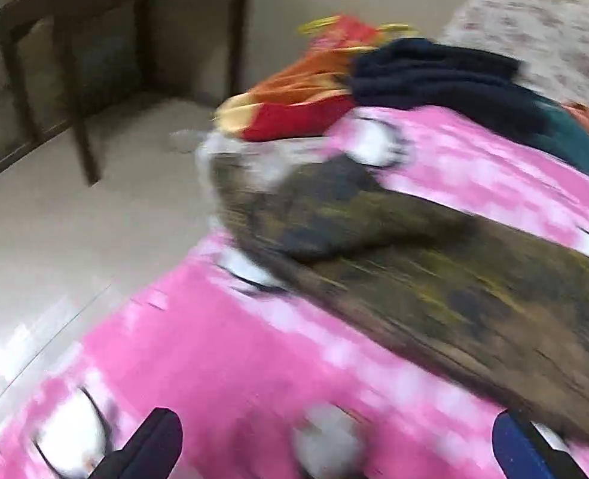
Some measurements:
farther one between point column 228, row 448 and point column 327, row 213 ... Point column 327, row 213.
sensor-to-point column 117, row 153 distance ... 1443 millimetres.
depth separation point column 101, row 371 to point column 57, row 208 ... 1033 millimetres.
